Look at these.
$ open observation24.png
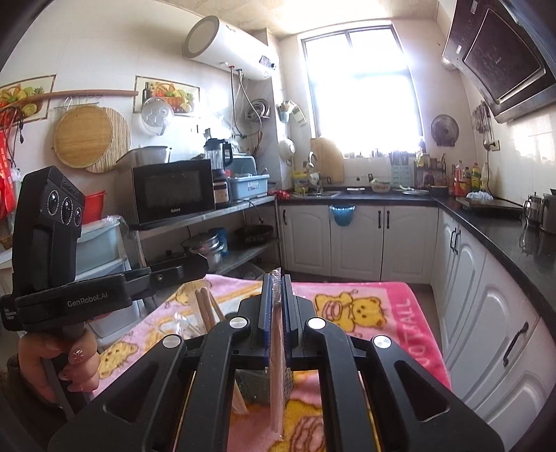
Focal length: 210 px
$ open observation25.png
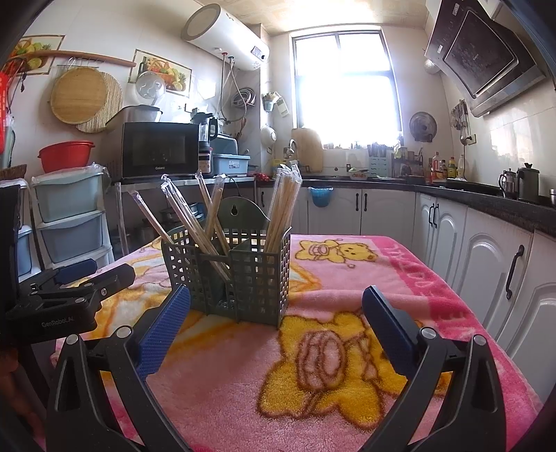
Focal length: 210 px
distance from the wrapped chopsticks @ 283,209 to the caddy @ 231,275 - 0.11 metres
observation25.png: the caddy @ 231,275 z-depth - 0.26 metres
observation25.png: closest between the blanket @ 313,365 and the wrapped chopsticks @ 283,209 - the blanket
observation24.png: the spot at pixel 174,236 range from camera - 1.32 metres
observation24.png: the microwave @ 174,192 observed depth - 0.89 metres
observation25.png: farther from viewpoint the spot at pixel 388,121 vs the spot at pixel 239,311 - the spot at pixel 388,121
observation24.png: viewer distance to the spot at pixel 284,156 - 1.97 metres
